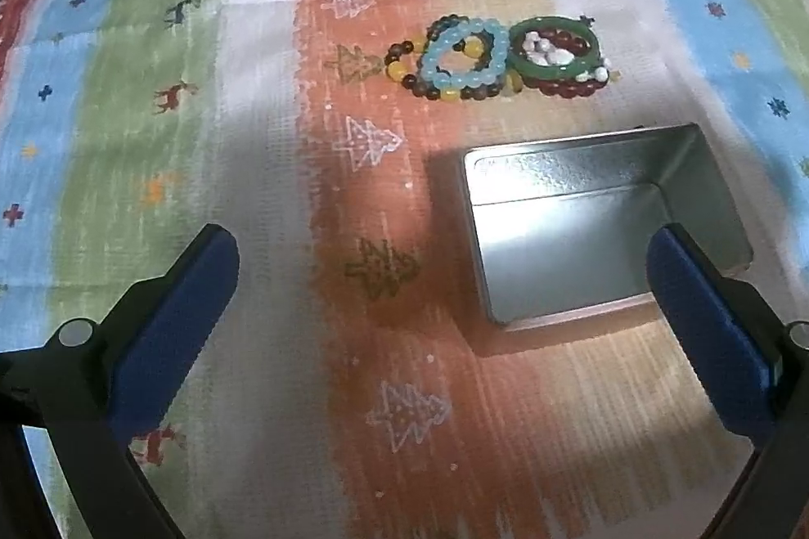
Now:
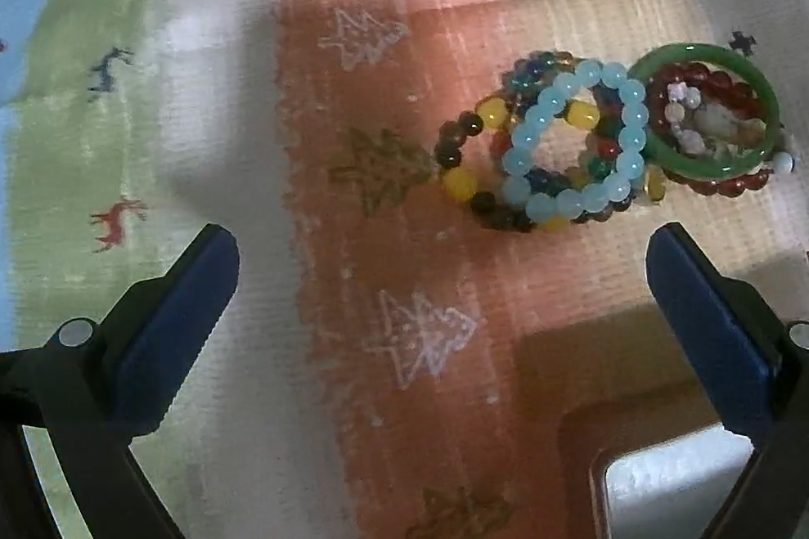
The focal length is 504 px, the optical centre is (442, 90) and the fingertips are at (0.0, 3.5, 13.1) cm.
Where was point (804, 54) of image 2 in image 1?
[630, 27]
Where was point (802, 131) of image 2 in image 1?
[624, 67]
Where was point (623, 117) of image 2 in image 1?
[494, 43]
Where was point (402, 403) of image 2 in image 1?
[352, 180]
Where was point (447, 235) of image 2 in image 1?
[388, 97]
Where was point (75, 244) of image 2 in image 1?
[138, 111]
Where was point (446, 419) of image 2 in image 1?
[378, 192]
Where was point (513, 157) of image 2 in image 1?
[427, 57]
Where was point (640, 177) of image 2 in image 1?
[503, 74]
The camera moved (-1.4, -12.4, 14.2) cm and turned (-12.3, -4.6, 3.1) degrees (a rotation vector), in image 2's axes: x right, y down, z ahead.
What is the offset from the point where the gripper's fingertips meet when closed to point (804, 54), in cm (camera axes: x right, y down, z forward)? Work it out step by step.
Same point in image 1: (630, 27)
Lens distortion: significant, but it mostly cancels in the depth
With the camera's turn undone = (630, 27) rotated by (12.3, 4.6, -3.1) degrees = (683, -105)
Parallax in y = -105 - 54 = -159 px
Pixels from centre = -105 - 90 = -195 px
Depth = (focal length · move down - pixels from centre · move ahead) / parallax = (504 · (-12.4) - (-195) · 14.2) / (-159) = (-6249.6 - (-2769)) / (-159) = -3480.6 / (-159) = 21.9 cm
Right of the camera ≈ 19.4 cm
Down from the camera ≈ -2.0 cm
Offset = (right, down, depth) - fingertips = (19.4, -2.0, 21.9) - (0.0, 3.5, 13.1) = (19.4, -5.5, 8.8) cm
Would the fingertips close on that exact spot? no
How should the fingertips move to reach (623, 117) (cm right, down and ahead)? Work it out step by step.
Same point in image 1: (494, 43)
Lens distortion: small
With the camera's turn undone = (494, 43) rotated by (12.3, 4.6, -3.1) degrees = (533, -76)
Parallax in y = -76 - 117 = -193 px
Pixels from centre = -76 - 90 = -166 px
Depth = (focal length · move down - pixels from centre · move ahead) / parallax = (504 · (-12.4) - (-166) · 14.2) / (-193) = (-6249.6 - (-2357.2)) / (-193) = -3892.4 / (-193) = 20.2 cm
Right of the camera ≈ 7.6 cm
Down from the camera ≈ 1.1 cm
Offset = (right, down, depth) - fingertips = (7.6, 1.1, 20.2) - (0.0, 3.5, 13.1) = (7.6, -2.4, 7.1) cm
Would the fingertips close on that exact spot? no
